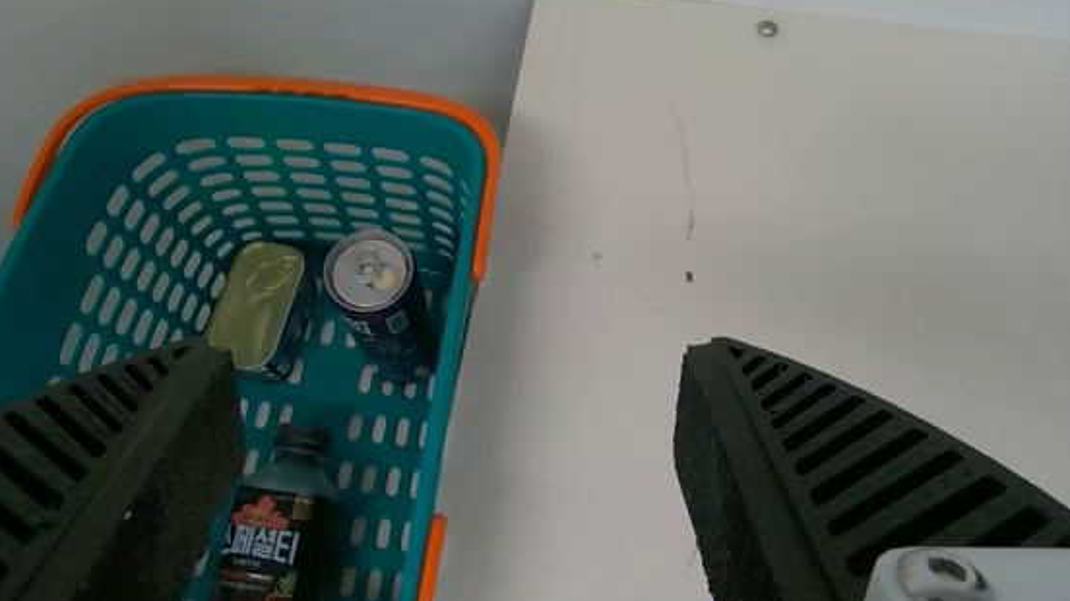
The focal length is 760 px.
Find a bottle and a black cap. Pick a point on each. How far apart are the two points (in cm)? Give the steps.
Bottle: at (280, 553), depth: about 47.7 cm
Black cap: at (301, 439), depth: about 52.3 cm
Gap across the image: about 6.3 cm
Depth gap = 52.3 - 47.7 = 4.6 cm
Straight-line distance = sqrt(gap across the image^2 + depth gap^2) = sqrt(6.3^2 + 4.6^2) = 7.8 cm
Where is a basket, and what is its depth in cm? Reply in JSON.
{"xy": [175, 171], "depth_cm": 53.5}
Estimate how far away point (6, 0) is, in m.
0.49
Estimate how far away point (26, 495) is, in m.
0.08
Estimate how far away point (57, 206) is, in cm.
44.4
